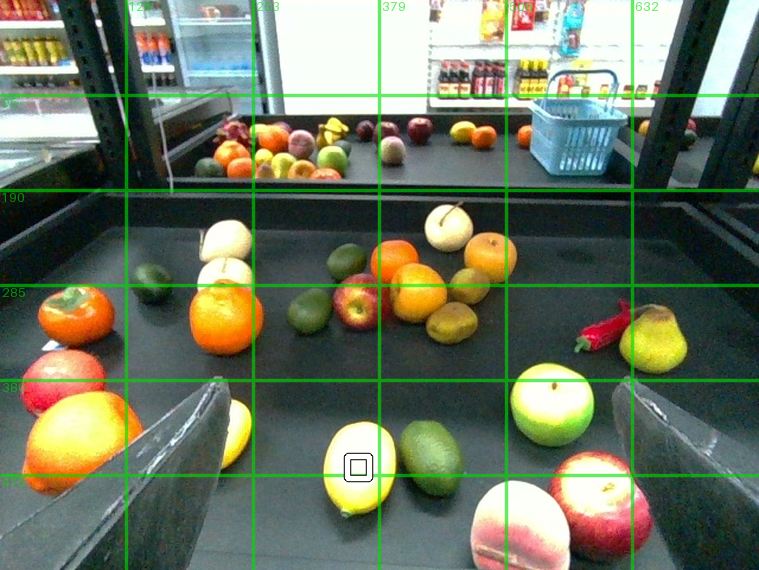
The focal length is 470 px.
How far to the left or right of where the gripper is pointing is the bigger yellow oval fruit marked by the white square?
2.8 centimeters to the left or so.

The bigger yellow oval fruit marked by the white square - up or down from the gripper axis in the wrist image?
Head down to aim at the bigger yellow oval fruit marked by the white square.

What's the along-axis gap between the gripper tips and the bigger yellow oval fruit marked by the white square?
22.2 centimeters in the pointing direction.

